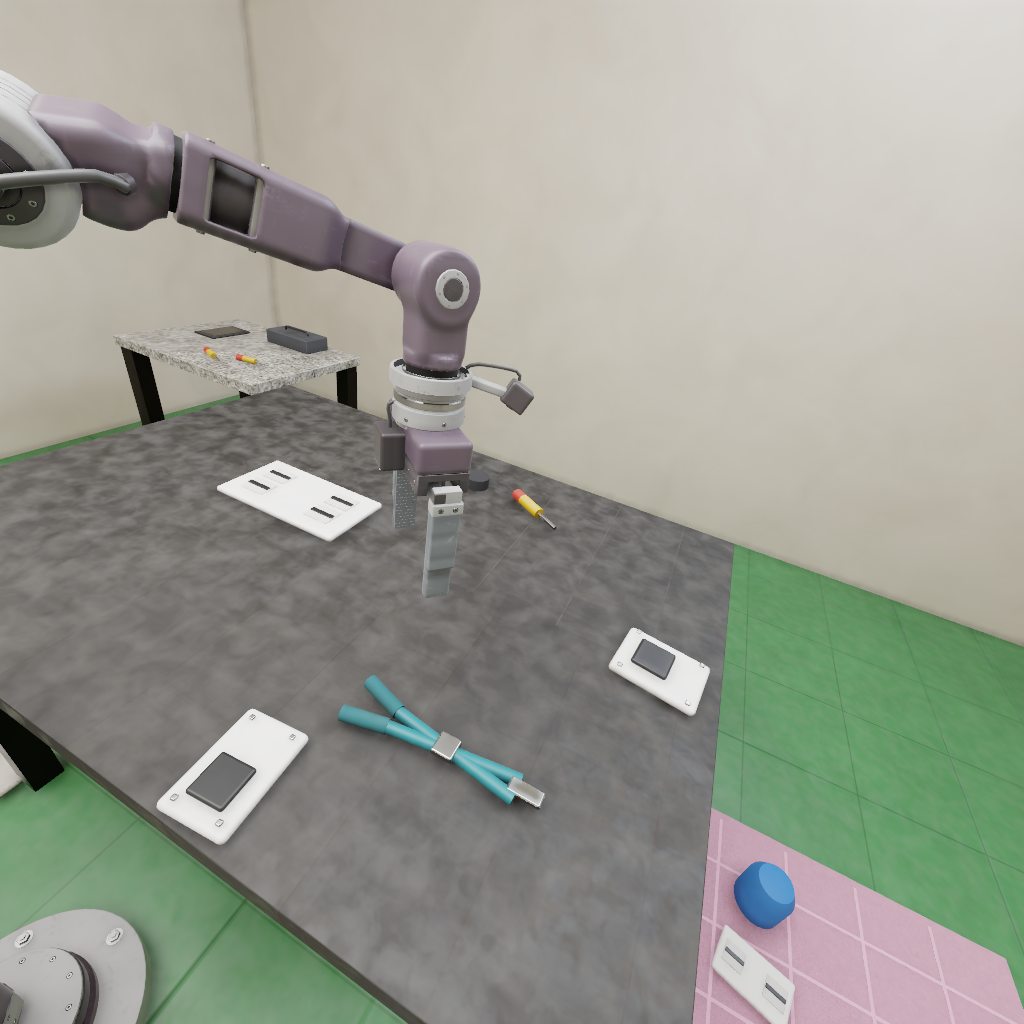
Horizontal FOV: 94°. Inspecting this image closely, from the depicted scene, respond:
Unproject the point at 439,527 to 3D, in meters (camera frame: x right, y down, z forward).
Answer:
(-0.062, 0.013, 0.409)

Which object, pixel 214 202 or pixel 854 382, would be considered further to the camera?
pixel 854 382

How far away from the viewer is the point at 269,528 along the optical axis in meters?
0.918

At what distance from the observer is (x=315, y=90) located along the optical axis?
247.4 cm

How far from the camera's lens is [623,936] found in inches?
18.75

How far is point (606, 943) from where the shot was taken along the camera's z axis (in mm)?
469

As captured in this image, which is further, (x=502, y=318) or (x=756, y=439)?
(x=502, y=318)

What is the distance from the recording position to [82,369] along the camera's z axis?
7.750ft

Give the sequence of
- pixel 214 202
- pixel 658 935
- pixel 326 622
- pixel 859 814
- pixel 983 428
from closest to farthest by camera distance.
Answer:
pixel 214 202 → pixel 658 935 → pixel 326 622 → pixel 859 814 → pixel 983 428

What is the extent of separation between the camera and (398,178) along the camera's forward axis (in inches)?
98.14

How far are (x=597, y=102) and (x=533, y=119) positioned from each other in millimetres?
293

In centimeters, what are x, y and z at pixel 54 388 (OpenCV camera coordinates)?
(-220.0, -59.4, 228.8)

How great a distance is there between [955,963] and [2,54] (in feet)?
13.565

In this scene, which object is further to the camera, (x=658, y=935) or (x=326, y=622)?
(x=326, y=622)

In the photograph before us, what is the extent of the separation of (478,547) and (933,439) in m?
2.179

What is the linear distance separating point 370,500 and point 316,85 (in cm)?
270.3

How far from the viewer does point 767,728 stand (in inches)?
63.70

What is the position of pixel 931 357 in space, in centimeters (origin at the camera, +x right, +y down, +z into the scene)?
(168.9, -62.2, 191.6)

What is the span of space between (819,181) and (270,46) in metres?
2.769

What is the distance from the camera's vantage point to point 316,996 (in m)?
0.928

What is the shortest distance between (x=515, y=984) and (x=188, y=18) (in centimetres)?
365.4

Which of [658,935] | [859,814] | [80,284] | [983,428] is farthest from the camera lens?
[80,284]

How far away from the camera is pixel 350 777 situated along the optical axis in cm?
56.1
